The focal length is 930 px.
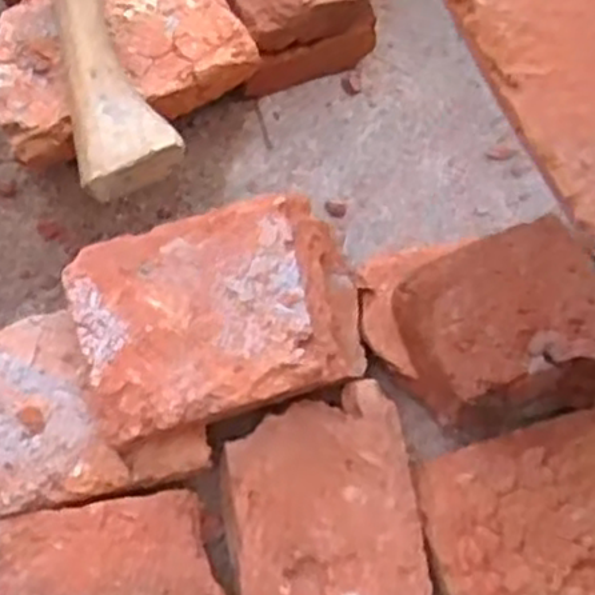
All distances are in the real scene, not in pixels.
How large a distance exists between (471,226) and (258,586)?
0.900ft

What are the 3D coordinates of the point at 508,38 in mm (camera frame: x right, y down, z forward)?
(85, -106, 379)

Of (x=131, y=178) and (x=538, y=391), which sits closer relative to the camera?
(x=131, y=178)

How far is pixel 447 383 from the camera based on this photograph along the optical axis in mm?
519

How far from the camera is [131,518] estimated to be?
20.55 inches

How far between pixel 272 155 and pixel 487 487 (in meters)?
0.250

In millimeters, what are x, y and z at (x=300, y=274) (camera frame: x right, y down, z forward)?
(1, -14, 526)

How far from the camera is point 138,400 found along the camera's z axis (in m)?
0.487

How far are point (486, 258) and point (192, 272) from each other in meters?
0.165

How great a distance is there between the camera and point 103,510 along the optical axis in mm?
523

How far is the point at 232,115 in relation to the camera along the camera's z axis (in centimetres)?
64.8

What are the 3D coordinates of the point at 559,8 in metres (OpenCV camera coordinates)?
(0.104, -0.116, 0.375)

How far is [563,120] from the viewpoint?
1.293 feet

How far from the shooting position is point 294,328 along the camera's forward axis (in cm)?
51.0

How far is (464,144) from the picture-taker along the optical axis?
0.666 m

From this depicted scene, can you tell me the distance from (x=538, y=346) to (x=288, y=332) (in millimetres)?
133

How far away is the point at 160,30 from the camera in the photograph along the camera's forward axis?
1.817ft

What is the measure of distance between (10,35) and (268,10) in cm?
16.4

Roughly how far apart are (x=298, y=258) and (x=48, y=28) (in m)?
0.207
